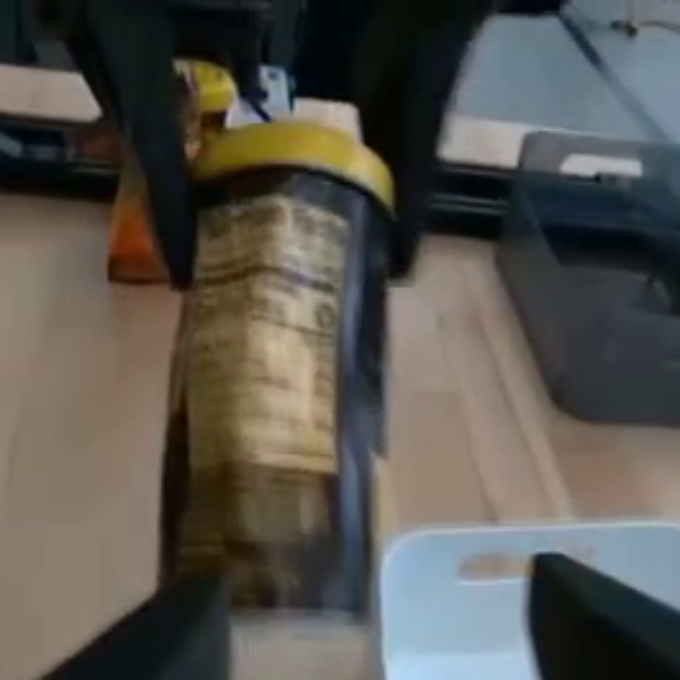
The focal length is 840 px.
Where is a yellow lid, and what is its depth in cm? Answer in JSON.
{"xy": [306, 144], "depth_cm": 17.9}
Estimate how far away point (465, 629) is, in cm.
33.8
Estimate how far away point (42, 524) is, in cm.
37.5
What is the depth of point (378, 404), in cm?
17.9
